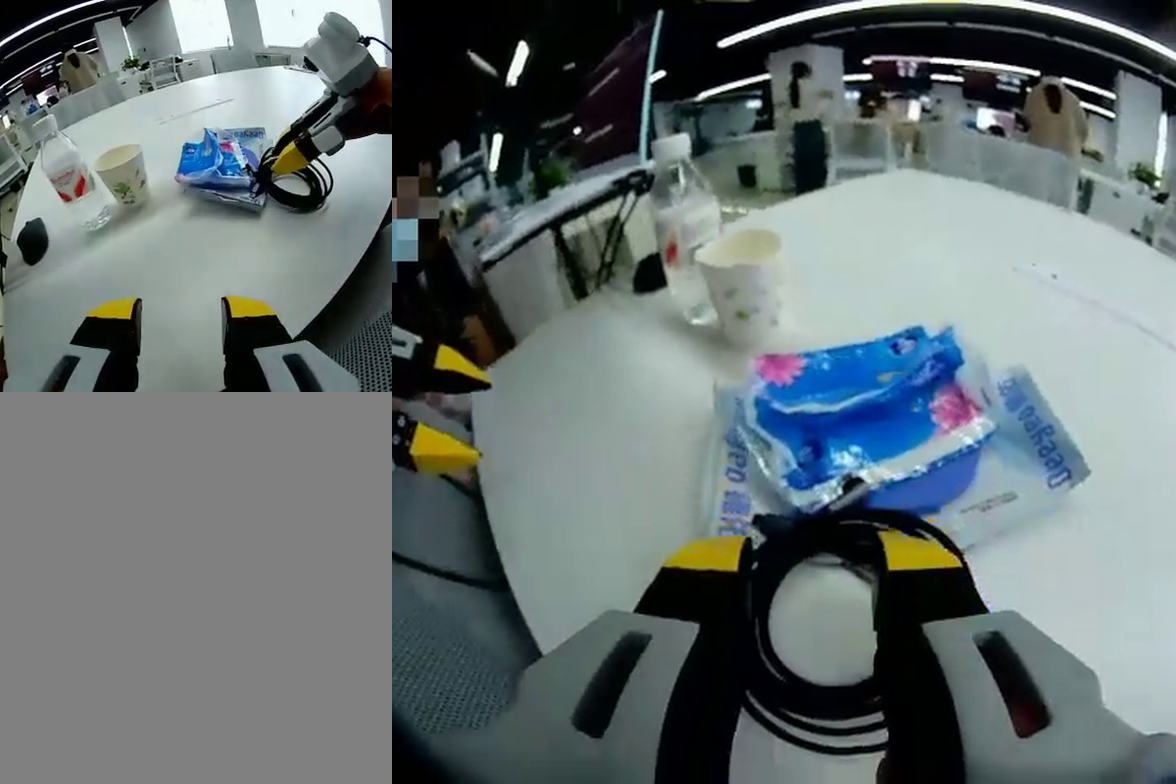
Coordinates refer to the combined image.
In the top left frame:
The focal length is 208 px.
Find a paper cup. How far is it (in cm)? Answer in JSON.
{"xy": [122, 173], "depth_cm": 25.8}
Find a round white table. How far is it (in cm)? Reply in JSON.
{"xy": [156, 269], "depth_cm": 22.4}
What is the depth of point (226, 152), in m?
0.339
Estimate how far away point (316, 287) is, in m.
0.163
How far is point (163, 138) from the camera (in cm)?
47.5
